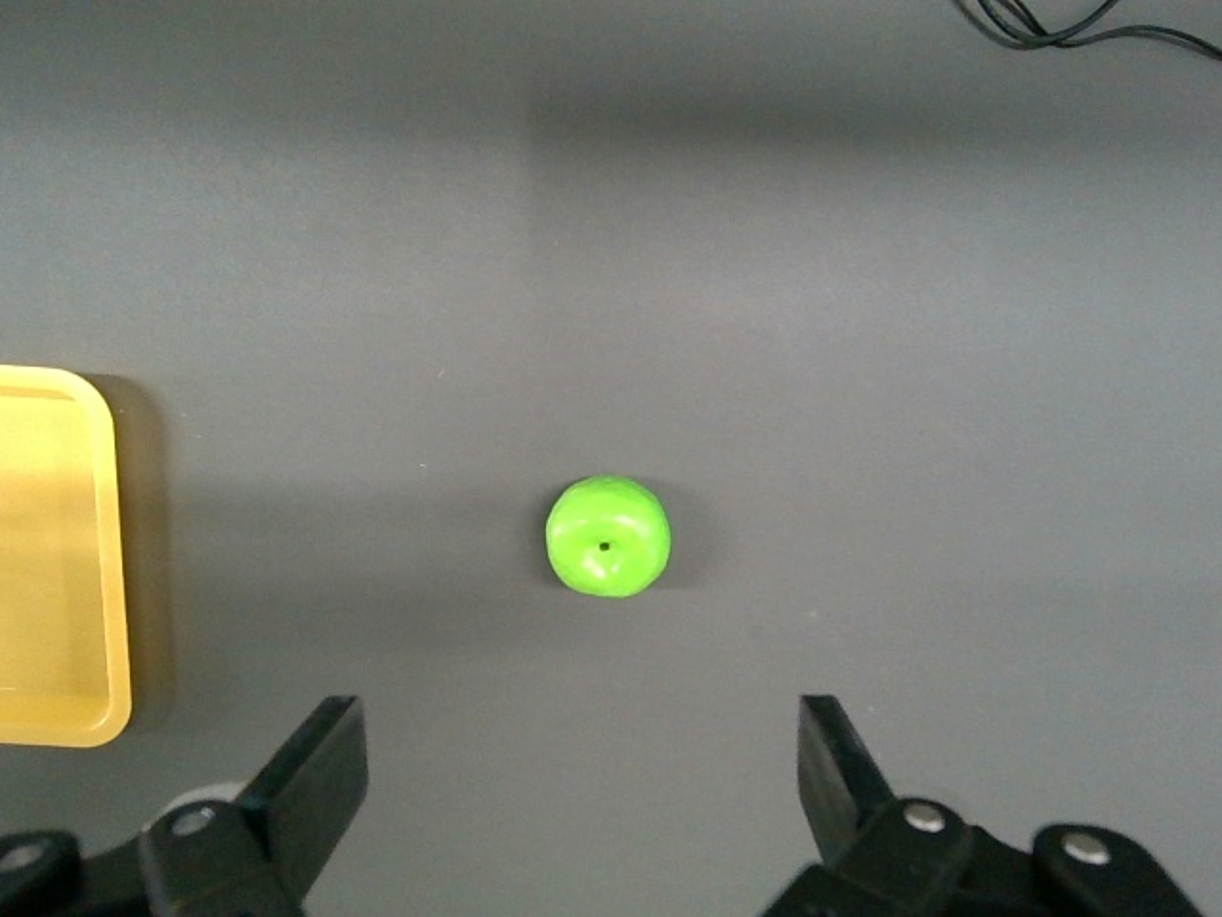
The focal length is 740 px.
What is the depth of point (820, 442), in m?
0.50
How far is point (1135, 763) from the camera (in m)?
0.55
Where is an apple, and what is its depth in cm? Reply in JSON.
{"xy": [608, 530], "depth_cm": 44.7}
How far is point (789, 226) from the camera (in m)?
0.48
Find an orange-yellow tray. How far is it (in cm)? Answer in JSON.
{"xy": [65, 679], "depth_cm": 53.7}
